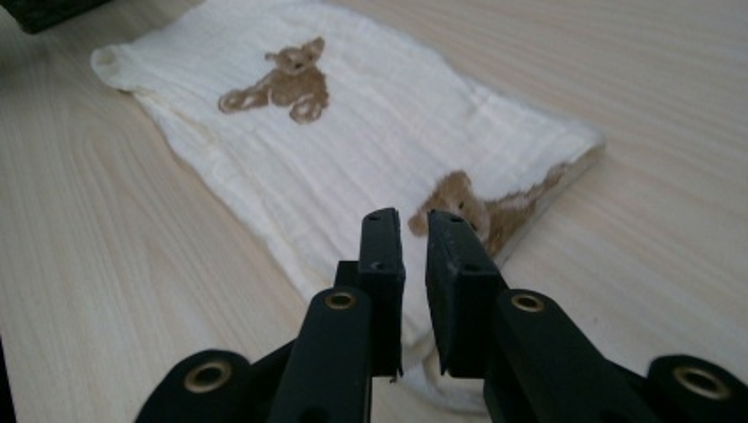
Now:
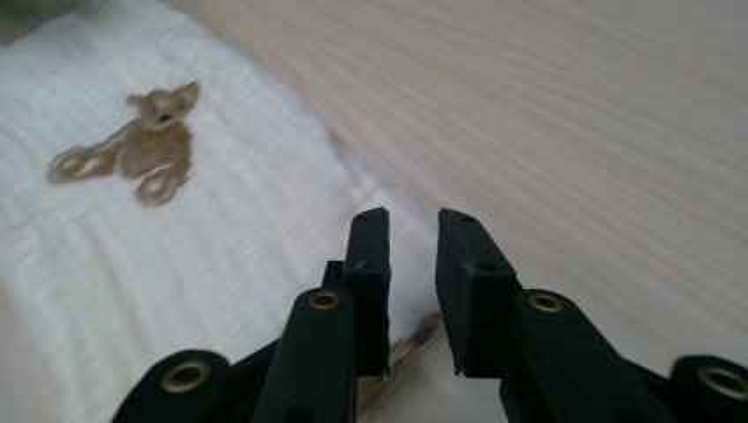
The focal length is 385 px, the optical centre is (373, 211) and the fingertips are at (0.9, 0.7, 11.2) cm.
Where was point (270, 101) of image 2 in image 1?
[389, 40]
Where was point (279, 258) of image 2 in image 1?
[418, 147]
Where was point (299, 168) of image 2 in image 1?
[423, 85]
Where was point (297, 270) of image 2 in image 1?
[435, 152]
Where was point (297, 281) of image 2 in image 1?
[437, 159]
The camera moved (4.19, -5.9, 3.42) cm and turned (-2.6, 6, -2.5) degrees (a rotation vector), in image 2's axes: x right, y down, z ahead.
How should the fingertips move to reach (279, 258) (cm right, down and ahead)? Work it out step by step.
Same point in image 1: (418, 147)
Lens distortion: small
Corrected for the turn = (418, 147) rotated by (2.6, -6, 2.5) degrees = (381, 131)
Disparity in y = 131 - 258 = -127 px
Pixels from centre = 131 - 211 = -80 px
Depth = (focal length × move down - pixels from centre × move ahead) / disparity = (385 × (-5.9) - (-80) × 3.42) / (-127) = (-2271.5 - (-273.6)) / (-127) = -1997.9 / (-127) = 15.7 cm
Right of the camera = (x - centre x) × depth / focal length = (279 - 373) × 15.7 / 385 = -3.8 cm
Down from the camera = (y - centre y) × depth / focal length = (258 - 211) × 15.7 / 385 = 1.9 cm
From the fingertips = (right, down, depth) - fingertips = (-3.8, 1.9, 15.7) - (0.9, 0.7, 11.2) = (-4.7, 1.2, 4.5) cm
Between the fingers? no
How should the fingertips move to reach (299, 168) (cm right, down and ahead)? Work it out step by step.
Same point in image 1: (423, 85)
Lens distortion: small
Corrected for the turn = (423, 85) rotated by (2.6, -6, 2.5) degrees = (389, 68)
Disparity in y = 68 - 168 = -100 px
Pixels from centre = 68 - 211 = -143 px
Depth = (focal length × move down - pixels from centre × move ahead) / disparity = (385 × (-5.9) - (-143) × 3.42) / (-100) = (-2271.5 - (-489.06)) / (-100) = -1782.44 / (-100) = 17.8 cm
Right of the camera = (x - centre x) × depth / focal length = (299 - 373) × 17.8 / 385 = -3.4 cm
Down from the camera = (y - centre y) × depth / focal length = (168 - 211) × 17.8 / 385 = -2.0 cm
From the fingertips = (right, down, depth) - fingertips = (-3.4, -2.0, 17.8) - (0.9, 0.7, 11.2) = (-4.3, -2.7, 6.6) cm
Between the fingers? no
